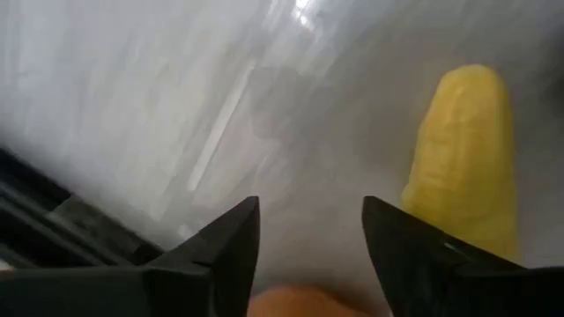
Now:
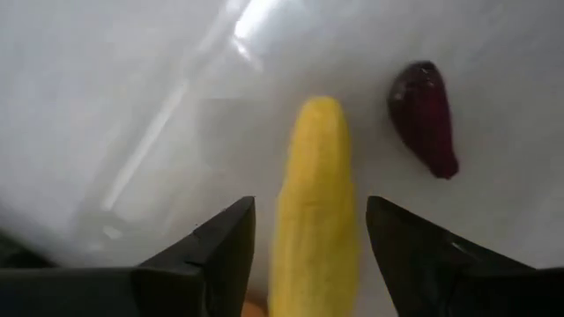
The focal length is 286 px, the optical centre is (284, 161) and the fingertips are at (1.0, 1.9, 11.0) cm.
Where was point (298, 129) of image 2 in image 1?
[433, 105]
